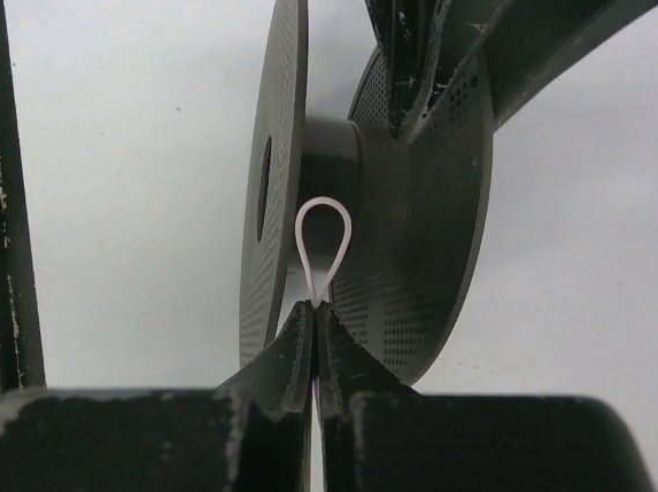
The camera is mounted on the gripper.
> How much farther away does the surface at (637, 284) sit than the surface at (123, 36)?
The gap is 3.8 inches.
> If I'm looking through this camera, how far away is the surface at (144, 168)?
Depth: 12.3 inches.
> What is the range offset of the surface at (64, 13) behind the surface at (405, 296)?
Roughly 4.7 inches.
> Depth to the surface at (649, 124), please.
Somewhere near 16.8 inches.
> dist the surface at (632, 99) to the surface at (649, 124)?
1.2 inches or so.
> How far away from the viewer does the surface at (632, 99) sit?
The surface at (632, 99) sits about 16.6 inches away.
